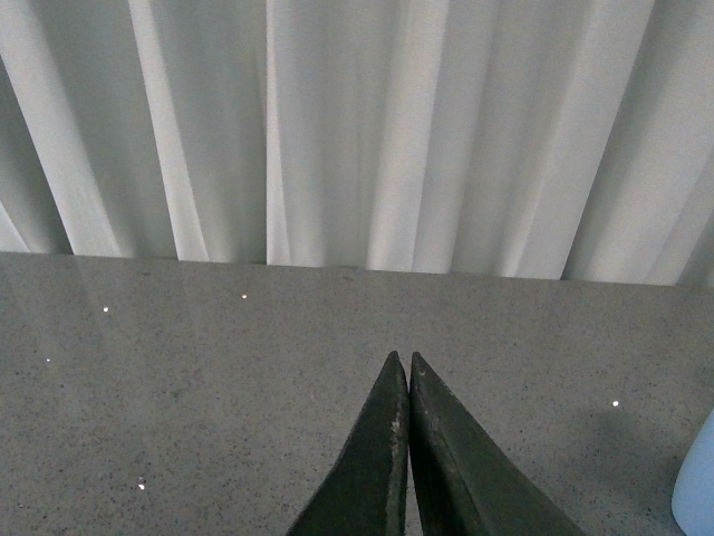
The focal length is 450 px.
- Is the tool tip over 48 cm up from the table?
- Nope.
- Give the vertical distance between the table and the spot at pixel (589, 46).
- Its height is 31.2 cm.
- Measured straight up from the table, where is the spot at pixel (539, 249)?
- Its height is 5.2 cm.
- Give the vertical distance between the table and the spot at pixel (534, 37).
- It's 31.6 cm up.
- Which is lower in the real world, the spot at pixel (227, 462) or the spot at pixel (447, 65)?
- The spot at pixel (227, 462) is lower.
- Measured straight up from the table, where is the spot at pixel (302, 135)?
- Its height is 19.9 cm.
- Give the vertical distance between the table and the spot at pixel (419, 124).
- It's 22.0 cm up.
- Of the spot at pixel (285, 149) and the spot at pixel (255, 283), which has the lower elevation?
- The spot at pixel (255, 283) is lower.
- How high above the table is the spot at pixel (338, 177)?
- It's 13.5 cm up.
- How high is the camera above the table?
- It's 33.6 cm up.
